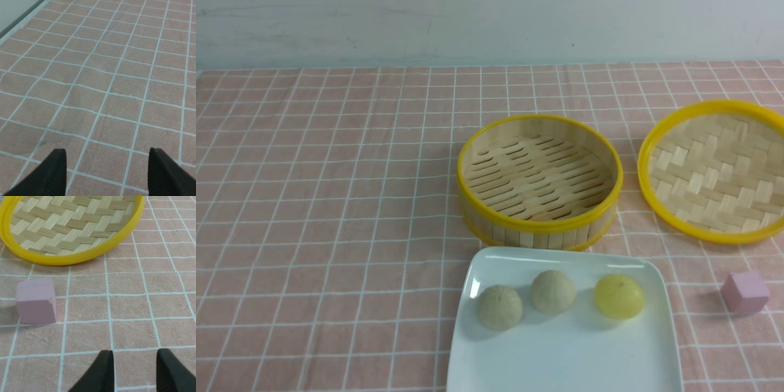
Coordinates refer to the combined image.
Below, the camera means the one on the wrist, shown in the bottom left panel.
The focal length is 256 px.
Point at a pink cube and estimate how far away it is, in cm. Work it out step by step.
Position in the image: (36, 300)
Opposite edges: (34, 279), (37, 324)
Span in the image = √((37 − 34)² + (324 − 279)²) = 45 px
True span ≈ 4.7 cm
Depth = focal length × true span ÷ span in the image = 256 × 4.7 ÷ 45 = 26.7 cm
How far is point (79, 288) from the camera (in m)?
0.311
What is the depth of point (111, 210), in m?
0.372
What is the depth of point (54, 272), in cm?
33.1
